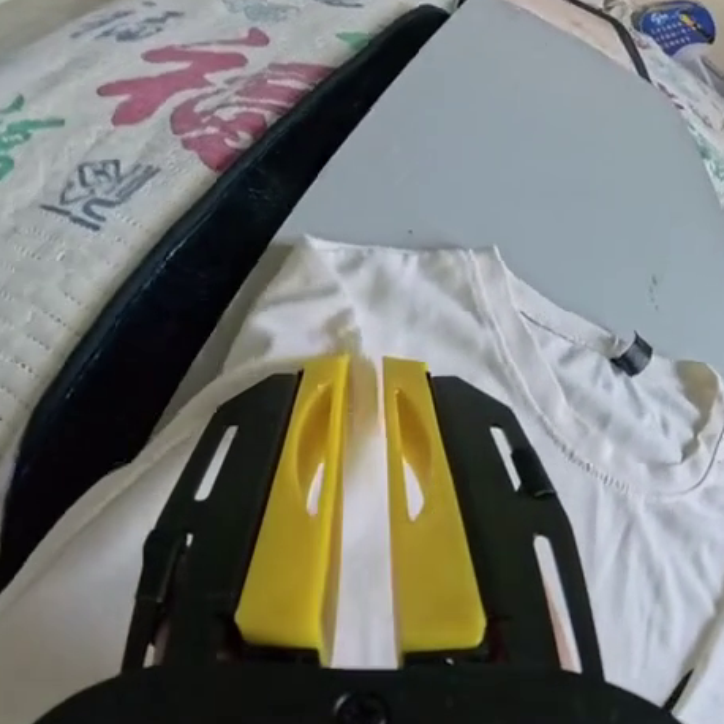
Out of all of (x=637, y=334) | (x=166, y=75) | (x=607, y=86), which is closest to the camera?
(x=637, y=334)

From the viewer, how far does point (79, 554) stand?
0.163 m

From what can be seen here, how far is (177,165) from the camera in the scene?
1.046 feet

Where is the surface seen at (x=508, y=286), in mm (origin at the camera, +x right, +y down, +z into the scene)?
(101, -52, 294)

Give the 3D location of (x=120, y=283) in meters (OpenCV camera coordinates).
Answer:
(-0.151, -0.049, 0.253)

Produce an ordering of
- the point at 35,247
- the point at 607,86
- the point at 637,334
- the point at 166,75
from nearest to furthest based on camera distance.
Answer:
1. the point at 35,247
2. the point at 637,334
3. the point at 166,75
4. the point at 607,86

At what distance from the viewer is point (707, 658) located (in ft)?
0.678

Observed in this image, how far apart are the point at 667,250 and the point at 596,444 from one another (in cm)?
31.7

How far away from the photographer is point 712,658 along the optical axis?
0.207m

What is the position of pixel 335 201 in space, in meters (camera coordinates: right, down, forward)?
(-0.019, -0.118, 0.316)

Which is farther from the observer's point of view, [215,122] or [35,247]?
[215,122]

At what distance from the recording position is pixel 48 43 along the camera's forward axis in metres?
0.393

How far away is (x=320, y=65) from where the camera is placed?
1.454ft

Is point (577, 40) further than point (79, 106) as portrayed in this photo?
Yes

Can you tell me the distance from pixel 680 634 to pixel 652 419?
158 mm

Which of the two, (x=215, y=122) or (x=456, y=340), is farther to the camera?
(x=215, y=122)

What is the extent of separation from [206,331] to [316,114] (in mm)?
253

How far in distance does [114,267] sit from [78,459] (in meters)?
0.129

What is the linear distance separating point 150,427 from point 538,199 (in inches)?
15.20

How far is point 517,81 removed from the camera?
546 millimetres

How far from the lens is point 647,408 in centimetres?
29.7

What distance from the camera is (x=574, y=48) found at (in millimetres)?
770

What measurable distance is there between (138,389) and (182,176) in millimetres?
188
